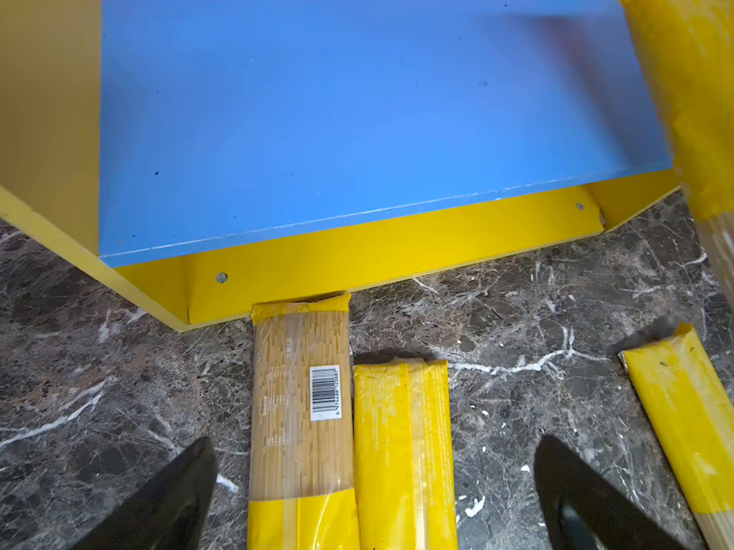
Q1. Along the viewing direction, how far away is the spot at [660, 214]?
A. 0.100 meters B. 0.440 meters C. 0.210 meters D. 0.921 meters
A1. B. 0.440 meters

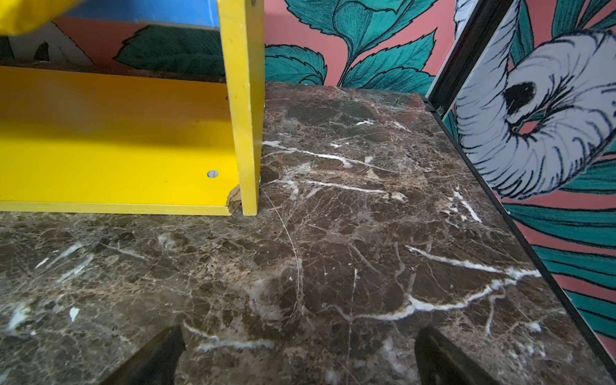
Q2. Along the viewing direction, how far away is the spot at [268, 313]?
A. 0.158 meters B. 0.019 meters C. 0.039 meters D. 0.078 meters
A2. A. 0.158 meters

